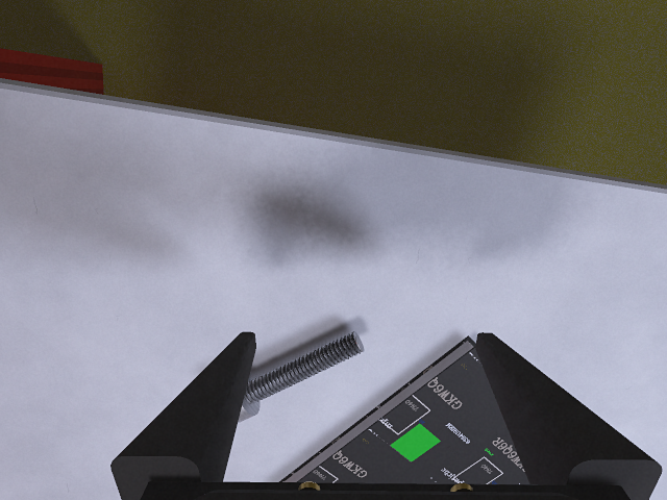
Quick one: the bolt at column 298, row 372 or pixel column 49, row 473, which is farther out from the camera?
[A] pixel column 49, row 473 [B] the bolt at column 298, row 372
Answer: A
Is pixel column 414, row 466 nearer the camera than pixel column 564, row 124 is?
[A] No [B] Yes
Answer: B
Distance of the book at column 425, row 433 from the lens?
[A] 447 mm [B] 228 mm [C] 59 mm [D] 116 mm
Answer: B
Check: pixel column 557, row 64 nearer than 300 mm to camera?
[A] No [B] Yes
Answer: A
